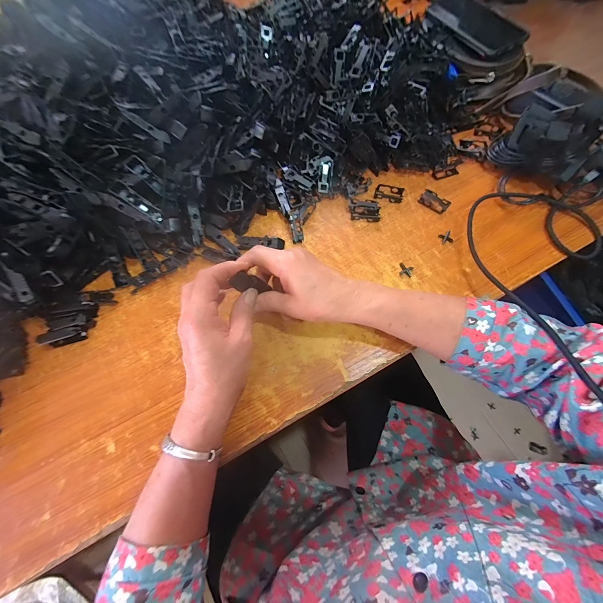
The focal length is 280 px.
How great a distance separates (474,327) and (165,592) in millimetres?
341

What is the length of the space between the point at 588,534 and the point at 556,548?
3.5 cm

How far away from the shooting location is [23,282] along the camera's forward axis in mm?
317

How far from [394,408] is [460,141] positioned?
0.416 meters

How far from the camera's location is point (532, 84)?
0.410 meters

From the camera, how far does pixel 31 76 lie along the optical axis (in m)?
0.368

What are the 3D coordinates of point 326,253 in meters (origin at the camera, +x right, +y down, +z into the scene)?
(0.034, -0.064, 0.379)

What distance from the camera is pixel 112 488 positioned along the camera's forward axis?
284 mm

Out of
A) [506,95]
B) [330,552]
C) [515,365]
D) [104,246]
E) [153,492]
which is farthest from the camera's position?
[506,95]

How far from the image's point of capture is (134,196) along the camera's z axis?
13.86 inches

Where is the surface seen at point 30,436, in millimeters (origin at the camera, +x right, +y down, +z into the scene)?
(-293, 147, 307)

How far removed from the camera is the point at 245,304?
291 millimetres

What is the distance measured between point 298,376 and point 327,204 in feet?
0.803

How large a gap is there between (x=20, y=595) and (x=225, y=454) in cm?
27.9

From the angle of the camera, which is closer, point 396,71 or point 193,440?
point 193,440

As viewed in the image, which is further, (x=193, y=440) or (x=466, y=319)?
(x=466, y=319)

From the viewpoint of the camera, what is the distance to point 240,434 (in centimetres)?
30.0

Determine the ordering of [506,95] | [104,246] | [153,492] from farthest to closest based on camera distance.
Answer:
[506,95]
[104,246]
[153,492]

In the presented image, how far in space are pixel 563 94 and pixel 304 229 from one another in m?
0.412

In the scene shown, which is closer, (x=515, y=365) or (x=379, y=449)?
(x=515, y=365)

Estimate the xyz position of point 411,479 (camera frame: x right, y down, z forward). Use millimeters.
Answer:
(152, 245, 390)

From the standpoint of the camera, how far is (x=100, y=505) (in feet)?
0.921

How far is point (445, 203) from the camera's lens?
39.2cm
